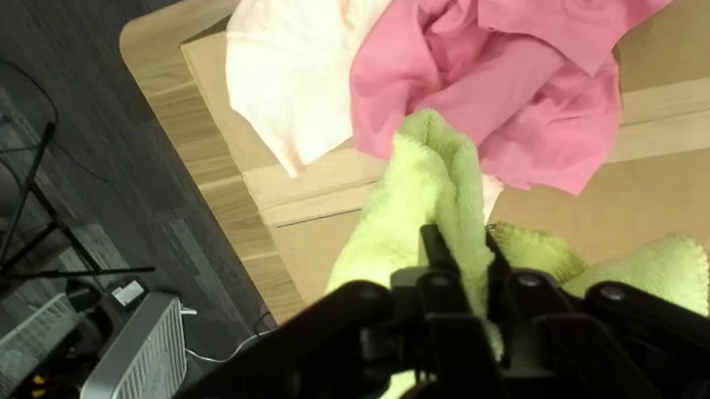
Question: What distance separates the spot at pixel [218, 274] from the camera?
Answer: 205.0cm

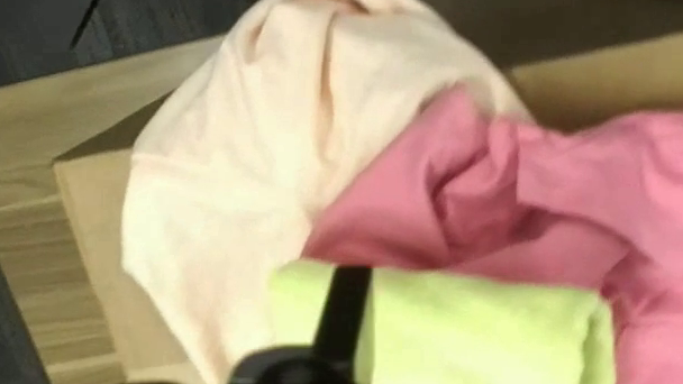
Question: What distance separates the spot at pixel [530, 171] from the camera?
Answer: 38.3cm

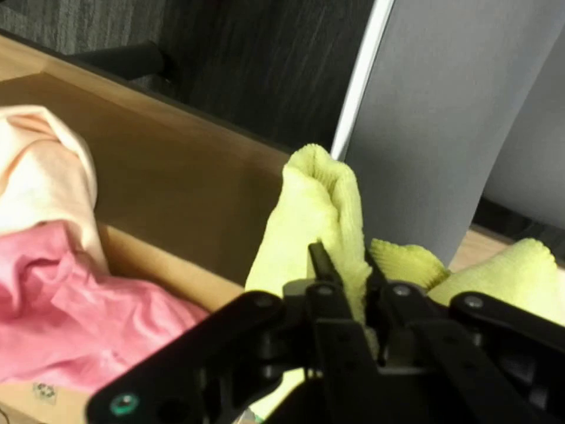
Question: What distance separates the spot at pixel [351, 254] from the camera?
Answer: 15.5cm

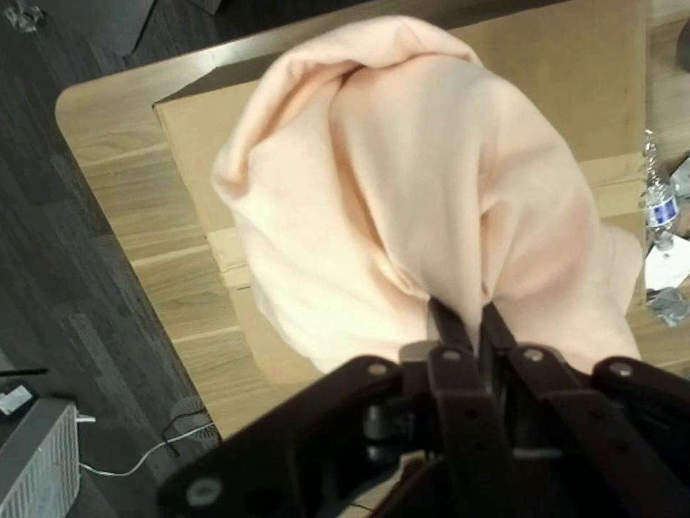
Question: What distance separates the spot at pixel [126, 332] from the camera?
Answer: 188.0cm

